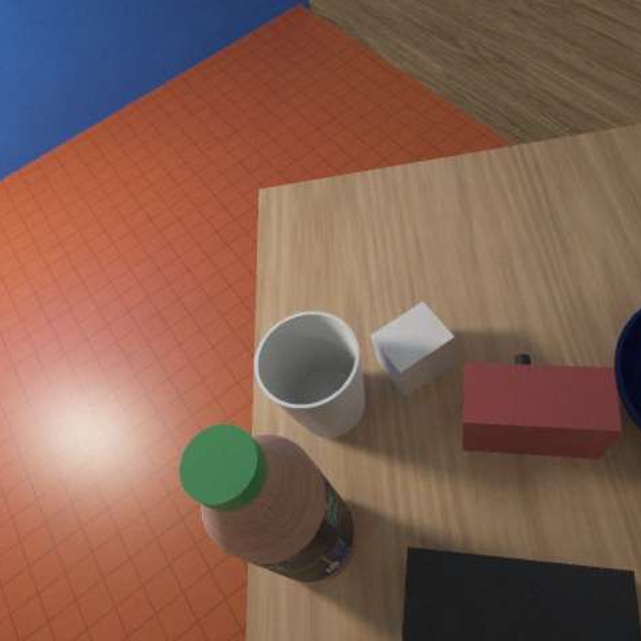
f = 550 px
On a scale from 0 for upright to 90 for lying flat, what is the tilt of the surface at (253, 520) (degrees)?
24 degrees
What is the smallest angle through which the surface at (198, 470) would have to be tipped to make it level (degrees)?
0 degrees
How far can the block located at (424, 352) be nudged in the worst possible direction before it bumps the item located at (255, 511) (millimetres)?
79mm
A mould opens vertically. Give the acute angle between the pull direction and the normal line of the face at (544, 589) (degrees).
0 degrees
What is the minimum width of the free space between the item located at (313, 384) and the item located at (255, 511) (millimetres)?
28mm
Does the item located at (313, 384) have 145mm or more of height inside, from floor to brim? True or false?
false
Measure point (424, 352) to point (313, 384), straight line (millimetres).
86mm
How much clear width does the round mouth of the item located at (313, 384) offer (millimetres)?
58mm
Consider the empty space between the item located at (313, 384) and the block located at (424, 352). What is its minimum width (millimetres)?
16mm
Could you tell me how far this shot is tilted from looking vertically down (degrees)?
33 degrees
